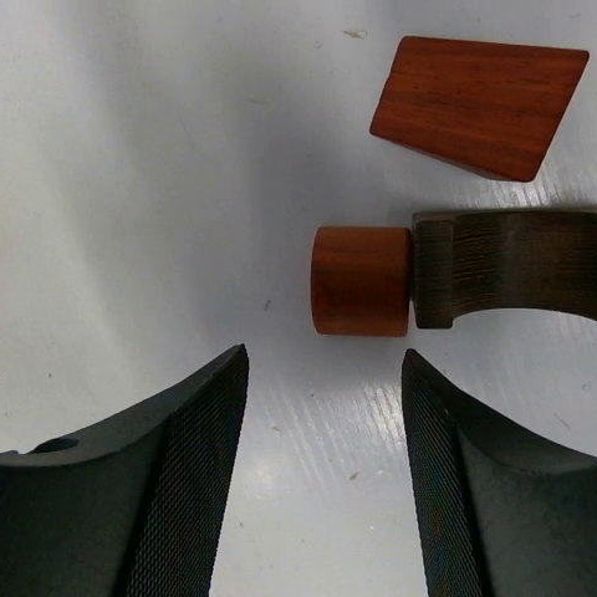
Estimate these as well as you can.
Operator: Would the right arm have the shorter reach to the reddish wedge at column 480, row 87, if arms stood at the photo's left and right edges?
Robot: yes
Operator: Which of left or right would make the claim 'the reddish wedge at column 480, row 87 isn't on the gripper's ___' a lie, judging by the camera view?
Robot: right
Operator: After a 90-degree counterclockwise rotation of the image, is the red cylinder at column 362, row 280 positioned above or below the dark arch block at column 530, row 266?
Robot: below
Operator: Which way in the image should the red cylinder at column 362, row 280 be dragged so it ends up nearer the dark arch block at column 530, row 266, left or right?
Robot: right
